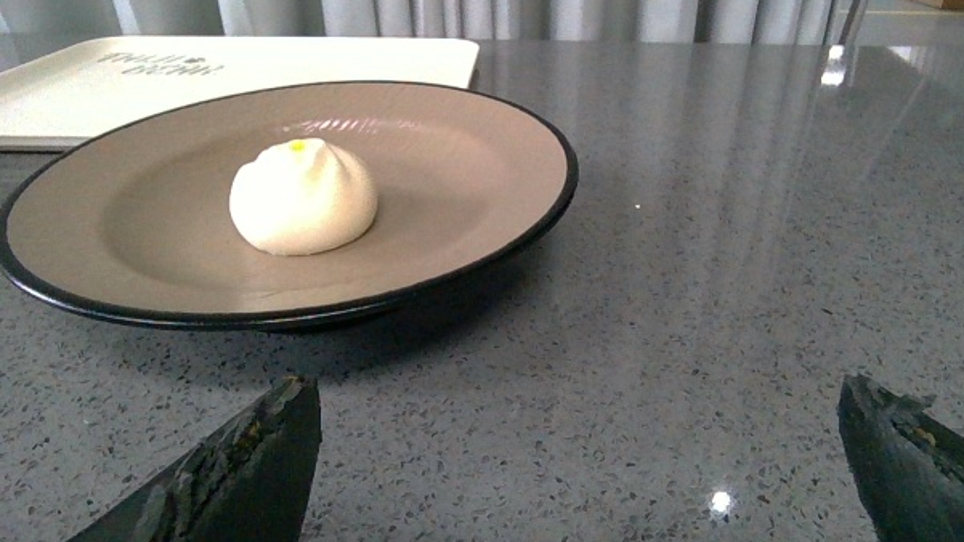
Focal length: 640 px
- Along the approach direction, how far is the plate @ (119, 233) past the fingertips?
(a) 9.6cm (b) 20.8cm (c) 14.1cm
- (c) 14.1cm
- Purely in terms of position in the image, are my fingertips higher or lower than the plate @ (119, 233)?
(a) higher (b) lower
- (b) lower
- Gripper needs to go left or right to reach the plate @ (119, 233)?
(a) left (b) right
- (a) left
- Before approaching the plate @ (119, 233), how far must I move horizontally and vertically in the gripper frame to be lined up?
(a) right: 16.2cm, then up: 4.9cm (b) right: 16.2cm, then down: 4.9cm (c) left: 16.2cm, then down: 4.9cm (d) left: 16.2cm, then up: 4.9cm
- (c) left: 16.2cm, then down: 4.9cm
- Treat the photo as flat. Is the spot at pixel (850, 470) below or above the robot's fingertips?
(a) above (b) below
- (b) below
